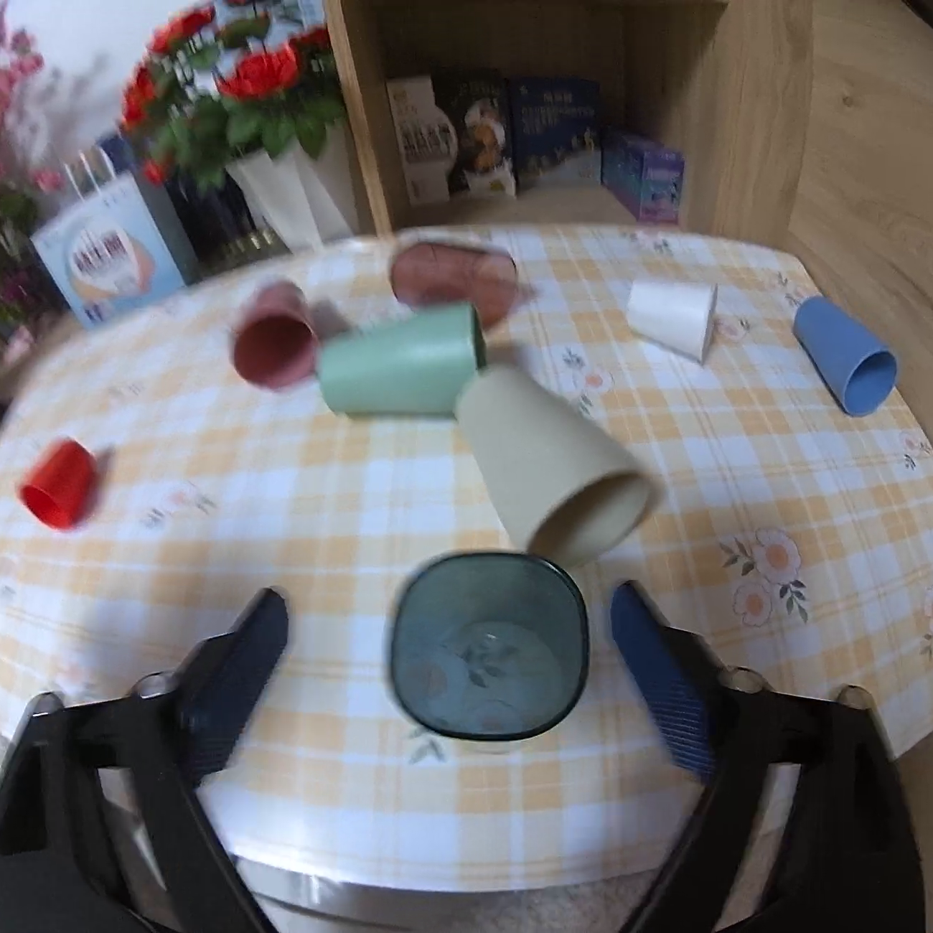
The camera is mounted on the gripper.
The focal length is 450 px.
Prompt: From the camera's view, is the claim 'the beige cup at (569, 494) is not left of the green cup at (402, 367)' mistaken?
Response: no

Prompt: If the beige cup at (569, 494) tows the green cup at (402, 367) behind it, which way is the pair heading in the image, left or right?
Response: right

